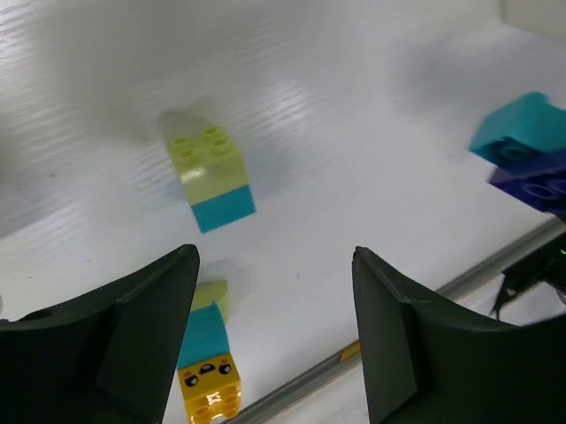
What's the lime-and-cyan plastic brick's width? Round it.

3 cm

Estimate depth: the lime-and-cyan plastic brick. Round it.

16 cm

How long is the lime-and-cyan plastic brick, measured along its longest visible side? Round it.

6 cm

